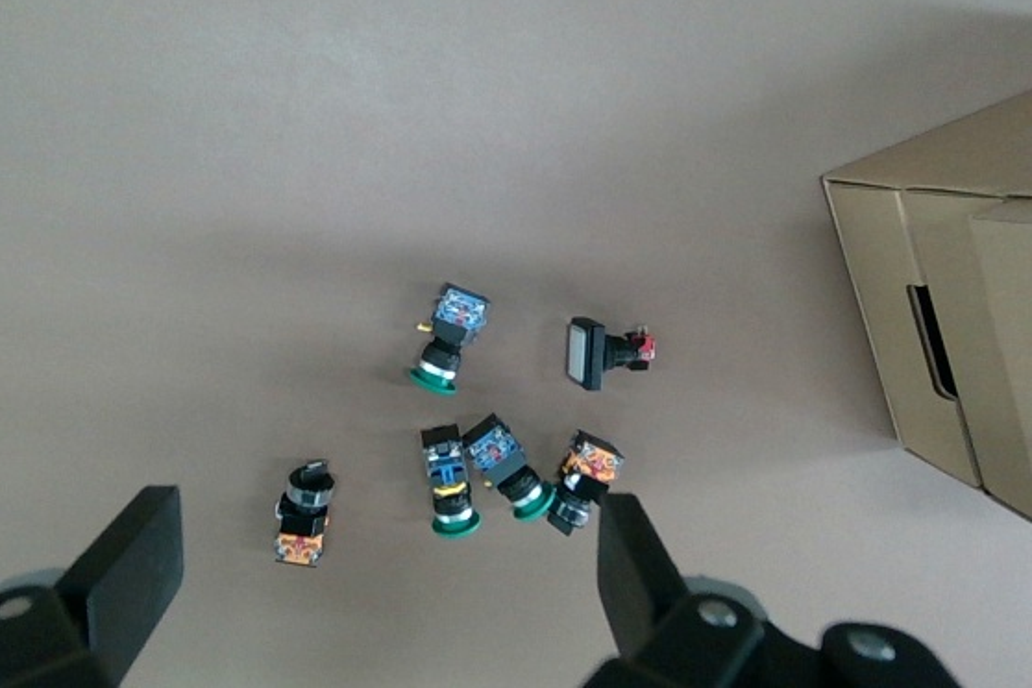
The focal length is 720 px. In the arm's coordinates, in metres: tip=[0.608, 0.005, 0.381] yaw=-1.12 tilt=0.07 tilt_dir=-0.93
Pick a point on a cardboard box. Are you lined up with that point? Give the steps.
Cardboard box: at (931, 215)
Where the gripper would land: (392, 273)
Gap right in the picture ≈ 0.338 m
Gap up in the picture ≈ 0.047 m
Picture right, in the arm's axes = (cos(yaw), sin(yaw)) = (cos(-1.12), sin(-1.12)) = (0.436, -0.900)
Picture up, in the arm's axes = (-sin(yaw), cos(yaw)) = (0.900, 0.436)
Move = gap right * picture right + gap up * picture up = 0.338 * (0.436, -0.900) + 0.047 * (0.900, 0.436) = (0.190, -0.284) m
New position = tip + move = (0.608, 0.005) + (0.190, -0.284) = (0.798, -0.279) m
Distance to move = sqrt(0.190^2 + (-0.284)^2) = 0.342 m
Lined up (within 0.02 m)? 0.342 >= 0.02, so no
